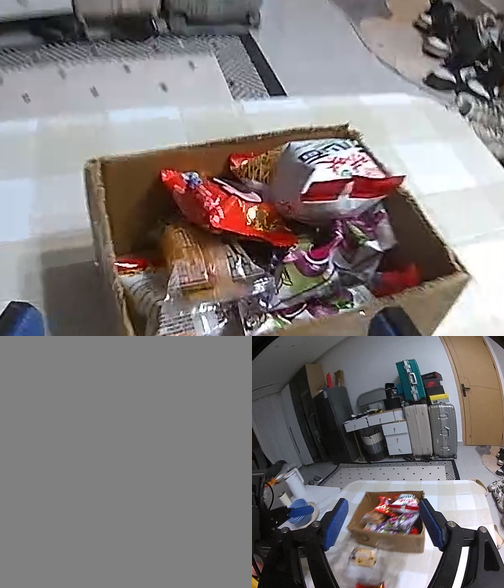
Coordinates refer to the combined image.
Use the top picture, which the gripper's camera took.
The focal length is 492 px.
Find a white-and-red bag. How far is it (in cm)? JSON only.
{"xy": [326, 175], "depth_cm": 30.5}
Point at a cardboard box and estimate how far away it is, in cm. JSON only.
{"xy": [282, 292], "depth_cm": 28.3}
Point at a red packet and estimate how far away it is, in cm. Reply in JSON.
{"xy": [227, 212], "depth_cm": 31.2}
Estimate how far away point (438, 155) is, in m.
0.555
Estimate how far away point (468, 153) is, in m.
0.563
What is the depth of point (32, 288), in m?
0.388
